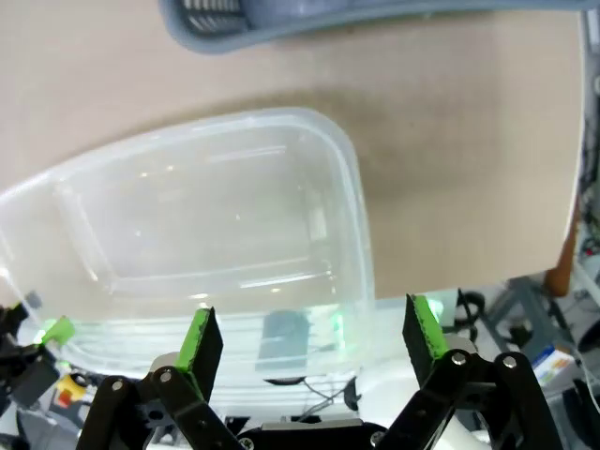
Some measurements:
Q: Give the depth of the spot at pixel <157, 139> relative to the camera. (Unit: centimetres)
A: 26.8 centimetres
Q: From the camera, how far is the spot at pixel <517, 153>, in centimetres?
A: 25.3 centimetres
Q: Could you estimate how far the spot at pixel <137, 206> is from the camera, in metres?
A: 0.302 metres
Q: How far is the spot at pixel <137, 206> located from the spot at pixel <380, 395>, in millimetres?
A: 328 millimetres
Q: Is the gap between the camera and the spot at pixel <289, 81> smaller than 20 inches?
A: yes
